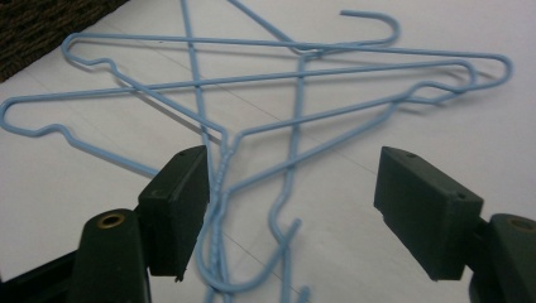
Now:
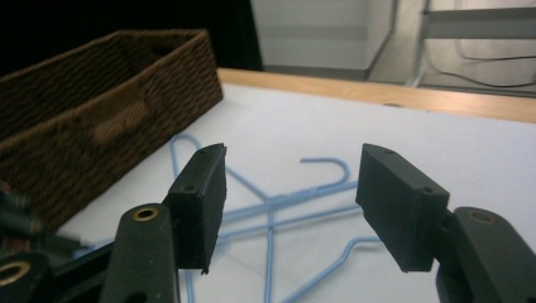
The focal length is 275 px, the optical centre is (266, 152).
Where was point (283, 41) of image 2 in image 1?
out of view
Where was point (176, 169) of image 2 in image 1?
[185, 4]
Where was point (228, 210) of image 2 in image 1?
[249, 54]
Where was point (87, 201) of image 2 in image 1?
[75, 25]
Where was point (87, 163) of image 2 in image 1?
out of view
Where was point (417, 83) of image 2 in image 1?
out of view
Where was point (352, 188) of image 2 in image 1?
[401, 49]
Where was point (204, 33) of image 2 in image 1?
out of view
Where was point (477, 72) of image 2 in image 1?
out of view
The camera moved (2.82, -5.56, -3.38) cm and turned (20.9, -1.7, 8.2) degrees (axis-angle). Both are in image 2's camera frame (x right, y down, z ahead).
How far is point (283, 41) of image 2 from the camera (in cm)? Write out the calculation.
Match in image 1: out of view, so can't triangulate
Estimated depth ~ 180.8 cm
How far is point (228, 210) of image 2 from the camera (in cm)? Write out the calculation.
Match in image 1: (249, 54)
Lens distortion: small
Without the rotation = (249, 54) rotated by (-20.9, 1.7, -8.2) degrees = (252, 161)
Parallax in y = 161 - 210 = -49 px
Pixels from centre = 161 - 152 = 9 px
Depth = (focal length * move down - pixels from centre * move ahead) / parallax = (275 * (-5.56) - 9 * (-3.38)) / (-49) = (-1529 - (-30.42)) / (-49) = -1498.58 / (-49) = 30.6 cm
